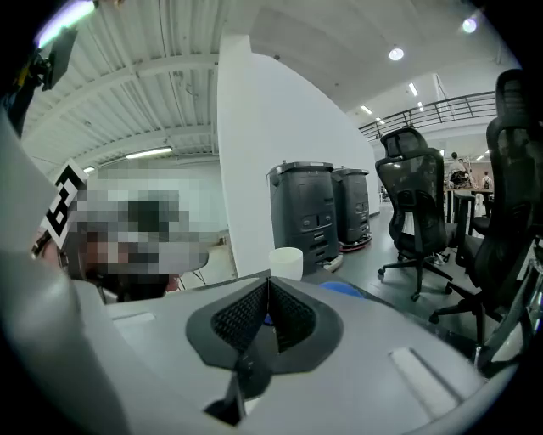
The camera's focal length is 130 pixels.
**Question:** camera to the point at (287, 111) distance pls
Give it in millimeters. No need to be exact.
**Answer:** around 1448 mm

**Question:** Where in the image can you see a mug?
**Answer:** (287, 263)

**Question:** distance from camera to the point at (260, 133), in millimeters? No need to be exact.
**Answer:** around 690 mm

